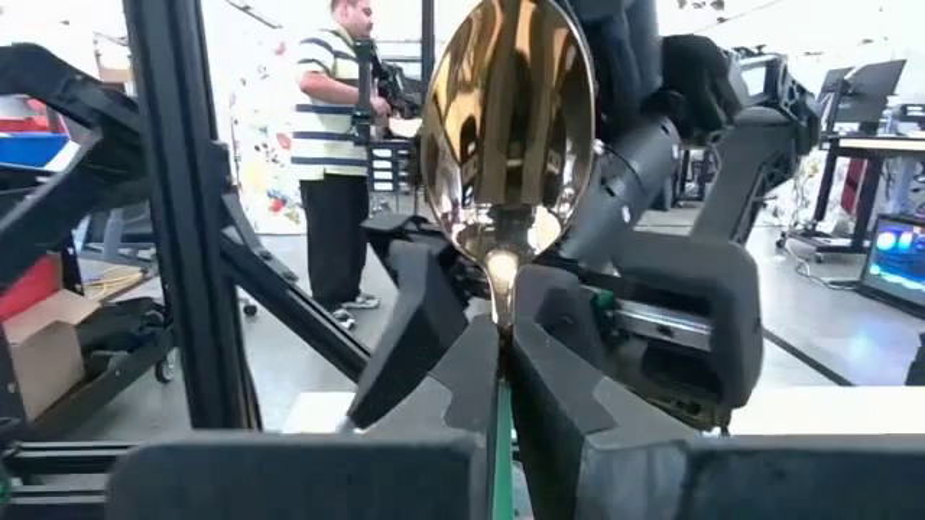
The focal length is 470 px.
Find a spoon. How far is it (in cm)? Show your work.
Pixel: (509, 103)
Opposite edges: (422, 176), (588, 176)
Apparent size = 588 − 422 = 166 px
Real size ≈ 3.9 cm
Distance = focal length × real size ÷ apparent size = 470 × 3.9 ÷ 166 = 11.0 cm
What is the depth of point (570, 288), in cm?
15.3
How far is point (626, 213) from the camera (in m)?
0.200
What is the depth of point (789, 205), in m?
3.857
